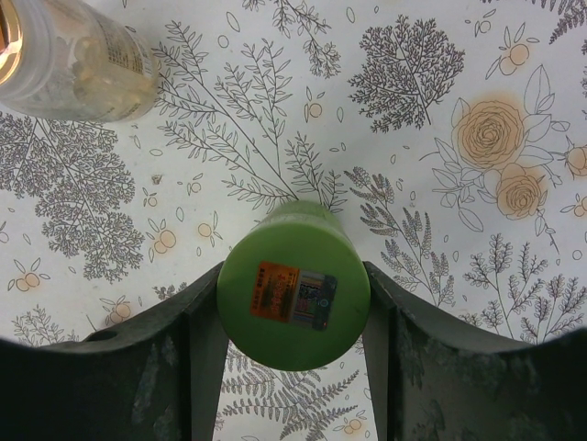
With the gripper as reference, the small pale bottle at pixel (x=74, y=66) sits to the left.
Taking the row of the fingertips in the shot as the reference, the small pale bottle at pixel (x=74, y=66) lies above it.
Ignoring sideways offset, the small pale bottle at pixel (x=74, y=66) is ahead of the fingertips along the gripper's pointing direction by 5 centimeters.
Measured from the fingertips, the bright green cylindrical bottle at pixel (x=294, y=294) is 4 centimeters away.
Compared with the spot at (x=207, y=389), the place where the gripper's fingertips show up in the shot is higher.
